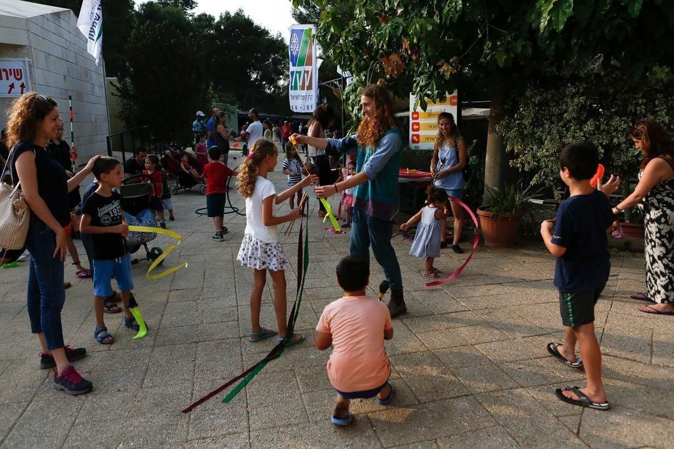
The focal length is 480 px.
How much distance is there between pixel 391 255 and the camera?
4.05 meters

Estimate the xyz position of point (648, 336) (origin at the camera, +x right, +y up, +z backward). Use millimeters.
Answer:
(2384, -859, -3703)

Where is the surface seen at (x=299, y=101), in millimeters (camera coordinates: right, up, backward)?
(-804, 2655, -10461)

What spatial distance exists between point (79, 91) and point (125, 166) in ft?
23.4

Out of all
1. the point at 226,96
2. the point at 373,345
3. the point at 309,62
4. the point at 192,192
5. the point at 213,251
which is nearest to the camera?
the point at 373,345

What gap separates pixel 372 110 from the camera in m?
3.78

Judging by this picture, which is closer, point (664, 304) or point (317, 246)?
point (664, 304)

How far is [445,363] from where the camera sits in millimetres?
3344

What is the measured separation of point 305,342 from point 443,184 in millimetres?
3261

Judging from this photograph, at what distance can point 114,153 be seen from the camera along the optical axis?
63.1 ft

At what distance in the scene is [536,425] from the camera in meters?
2.64

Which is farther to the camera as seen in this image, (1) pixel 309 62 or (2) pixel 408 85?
(1) pixel 309 62

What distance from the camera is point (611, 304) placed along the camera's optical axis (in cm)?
438

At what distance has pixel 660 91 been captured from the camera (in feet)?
18.3

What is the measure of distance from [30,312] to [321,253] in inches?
143

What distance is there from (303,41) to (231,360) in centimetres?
811

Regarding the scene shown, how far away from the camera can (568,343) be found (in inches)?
128

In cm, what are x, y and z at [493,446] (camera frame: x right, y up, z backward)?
(81, -114, -249)

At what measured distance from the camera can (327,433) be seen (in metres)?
2.63

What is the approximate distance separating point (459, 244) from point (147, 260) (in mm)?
4060

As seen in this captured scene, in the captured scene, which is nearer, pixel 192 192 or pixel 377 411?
pixel 377 411

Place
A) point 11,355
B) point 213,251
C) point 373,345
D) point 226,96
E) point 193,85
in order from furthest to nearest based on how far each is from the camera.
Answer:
point 226,96
point 193,85
point 213,251
point 11,355
point 373,345

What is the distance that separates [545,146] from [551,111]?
1.48ft
